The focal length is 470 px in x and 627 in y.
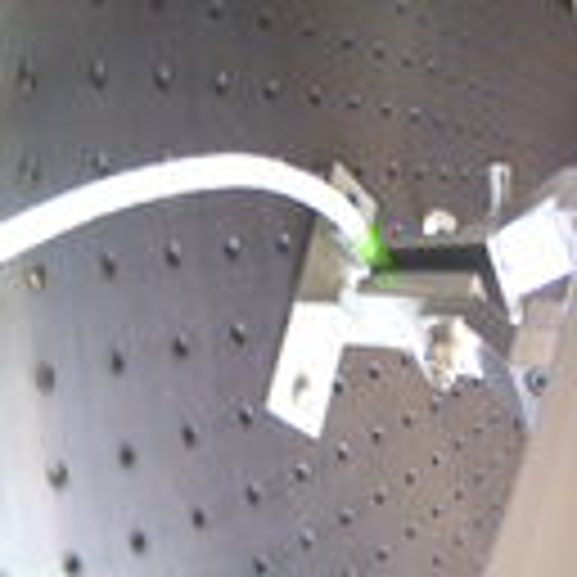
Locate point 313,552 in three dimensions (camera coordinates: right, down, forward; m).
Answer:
(0.013, 0.090, 0.202)

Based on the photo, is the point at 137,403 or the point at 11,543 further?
the point at 137,403

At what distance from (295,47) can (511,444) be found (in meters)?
0.267

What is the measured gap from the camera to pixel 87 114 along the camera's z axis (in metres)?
0.147

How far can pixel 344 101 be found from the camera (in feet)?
0.723

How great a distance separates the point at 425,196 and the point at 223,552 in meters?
0.177

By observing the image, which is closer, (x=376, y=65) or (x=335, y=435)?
(x=335, y=435)

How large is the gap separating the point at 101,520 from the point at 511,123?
13.49 inches

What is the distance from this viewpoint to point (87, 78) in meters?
0.147

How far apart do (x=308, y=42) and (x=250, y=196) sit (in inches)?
2.61

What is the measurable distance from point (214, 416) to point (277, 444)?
1.23 inches

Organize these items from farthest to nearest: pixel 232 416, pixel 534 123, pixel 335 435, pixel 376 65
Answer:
pixel 534 123
pixel 376 65
pixel 335 435
pixel 232 416

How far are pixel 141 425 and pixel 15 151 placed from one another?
8.1cm

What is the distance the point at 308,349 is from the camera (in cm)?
19.8

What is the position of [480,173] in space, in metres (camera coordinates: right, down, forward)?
(0.132, -0.058, 0.298)

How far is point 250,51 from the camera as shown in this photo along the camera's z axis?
0.616 feet

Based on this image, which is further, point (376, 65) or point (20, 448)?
point (376, 65)

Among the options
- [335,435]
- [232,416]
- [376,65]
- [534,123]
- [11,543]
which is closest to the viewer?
[11,543]

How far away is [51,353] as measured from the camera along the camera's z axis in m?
0.139

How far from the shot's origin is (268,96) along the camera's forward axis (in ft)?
0.651

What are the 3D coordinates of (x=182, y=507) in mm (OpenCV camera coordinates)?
(-37, 61, 164)

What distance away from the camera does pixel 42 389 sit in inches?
5.40

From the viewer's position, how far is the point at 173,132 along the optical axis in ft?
0.547
